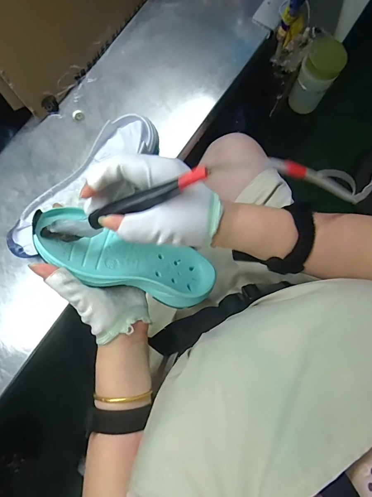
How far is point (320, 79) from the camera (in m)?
0.610
